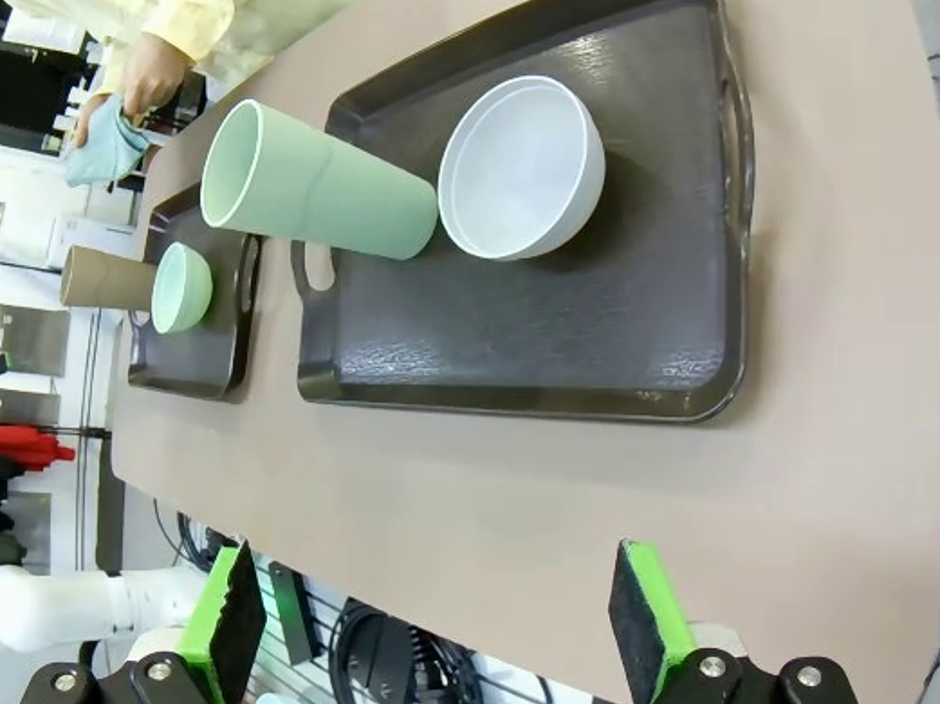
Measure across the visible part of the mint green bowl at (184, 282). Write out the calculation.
Real size ~ 10.1 cm
Edge pixels: (172, 332), (193, 249)
Size in the image = sqrt((193 - 172)**2 + (332 - 249)**2) = 86 px
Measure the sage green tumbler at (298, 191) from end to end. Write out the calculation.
Real size ~ 17.3 cm
Edge pixels: (210, 153), (424, 245)
Size in the image = sqrt((424 - 210)**2 + (245 - 153)**2) = 233 px
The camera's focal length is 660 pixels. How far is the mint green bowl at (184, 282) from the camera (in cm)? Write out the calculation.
Distance from the camera = focal length * real size / size in the image = 660 * 10.1 / 86 = 77.5 cm
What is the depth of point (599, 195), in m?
0.382
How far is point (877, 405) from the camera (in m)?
0.255
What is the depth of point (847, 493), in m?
0.262
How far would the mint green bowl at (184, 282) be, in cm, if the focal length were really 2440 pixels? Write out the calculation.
Distance from the camera = focal length * real size / size in the image = 2440 * 10.1 / 86 = 286.6 cm
